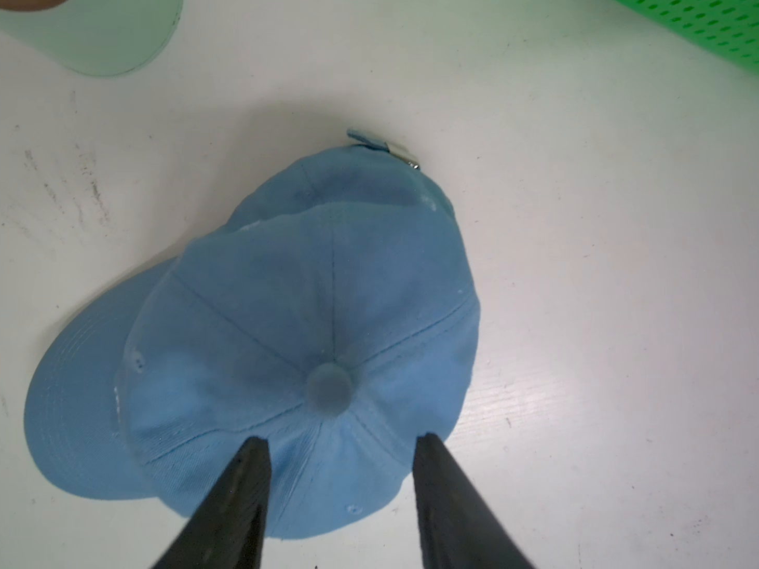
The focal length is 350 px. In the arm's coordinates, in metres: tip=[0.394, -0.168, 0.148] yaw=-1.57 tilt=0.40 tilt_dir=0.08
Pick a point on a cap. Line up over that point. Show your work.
Cap: at (299, 336)
Going straight down, the gripper lands at: (346, 415)
Offset right in the picture ≈ -0.015 m
Offset up in the picture ≈ 0.023 m
Picture right, in the arm's axes = (cos(yaw), sin(yaw)) = (cos(-1.57), sin(-1.57)) = (0.001, -1.000)
Picture up, in the arm's axes = (-sin(yaw), cos(yaw)) = (1.000, 0.001)
Move = offset right × picture right + offset up × picture up = -0.015 × (0.001, -1.000) + 0.023 × (1.000, 0.001) = (0.023, 0.015) m
Target = tip + move = (0.394, -0.168) + (0.023, 0.015) = (0.417, -0.153) m
Length of the move = √(0.023² + 0.015²) = 0.027 m
Already lined up (within 0.02 m)? 0.027 ≥ 0.02, so no
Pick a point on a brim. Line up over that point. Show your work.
Brim: at (78, 448)
Going straight down, the gripper lands at: (346, 415)
Offset right in the picture ≈ -0.187 m
Offset up in the picture ≈ -0.085 m
Picture right, in the arm's axes = (cos(yaw), sin(yaw)) = (cos(-1.57), sin(-1.57)) = (0.001, -1.000)
Picture up, in the arm's axes = (-sin(yaw), cos(yaw)) = (1.000, 0.001)
Move = offset right × picture right + offset up × picture up = -0.187 × (0.001, -1.000) + (-0.085) × (1.000, 0.001) = (-0.085, 0.187) m
Target = tip + move = (0.394, -0.168) + (-0.085, 0.187) = (0.309, 0.019) m
Length of the move = √((-0.085)² + 0.187²) = 0.205 m
Already lined up (within 0.02 m)? 0.205 ≥ 0.02, so no
